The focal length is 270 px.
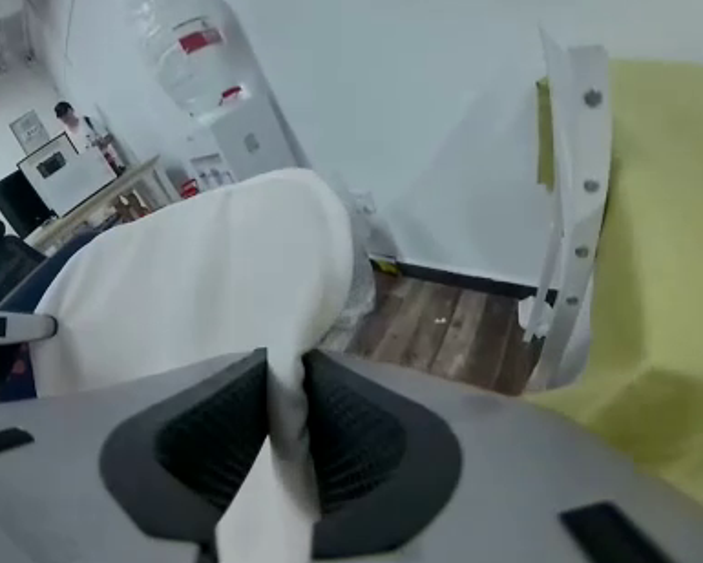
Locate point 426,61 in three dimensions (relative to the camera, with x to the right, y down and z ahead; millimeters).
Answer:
(217, -528, 561)

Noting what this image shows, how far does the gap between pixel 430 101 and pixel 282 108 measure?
0.545 meters

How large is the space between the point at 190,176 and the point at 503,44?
1944 mm

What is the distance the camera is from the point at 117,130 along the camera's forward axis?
1777 millimetres

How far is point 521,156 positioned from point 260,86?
0.879 meters

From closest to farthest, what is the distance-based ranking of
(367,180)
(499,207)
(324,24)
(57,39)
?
1. (324,24)
2. (499,207)
3. (367,180)
4. (57,39)

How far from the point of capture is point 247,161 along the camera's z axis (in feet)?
2.757

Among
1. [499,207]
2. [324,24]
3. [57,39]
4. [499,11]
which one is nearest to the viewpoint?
[499,11]

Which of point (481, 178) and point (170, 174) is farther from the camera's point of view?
point (170, 174)

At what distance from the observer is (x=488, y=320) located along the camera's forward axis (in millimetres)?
1017

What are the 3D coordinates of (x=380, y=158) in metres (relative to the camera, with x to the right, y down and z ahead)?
(0.108, -0.396, 0.856)

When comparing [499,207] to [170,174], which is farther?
[170,174]

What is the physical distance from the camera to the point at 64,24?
87.7 centimetres

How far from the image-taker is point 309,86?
75.1 cm

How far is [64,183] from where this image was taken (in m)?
1.062

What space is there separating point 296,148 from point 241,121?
0.875 feet

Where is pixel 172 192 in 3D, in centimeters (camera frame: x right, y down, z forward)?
(-124.1, -58.8, 159.0)

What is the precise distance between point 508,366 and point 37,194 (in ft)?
9.452

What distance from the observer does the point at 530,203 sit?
0.732m

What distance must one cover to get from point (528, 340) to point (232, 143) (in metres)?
1.198

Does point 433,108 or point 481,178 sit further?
point 481,178

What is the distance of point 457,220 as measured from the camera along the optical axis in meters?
0.904

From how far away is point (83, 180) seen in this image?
114.2 centimetres
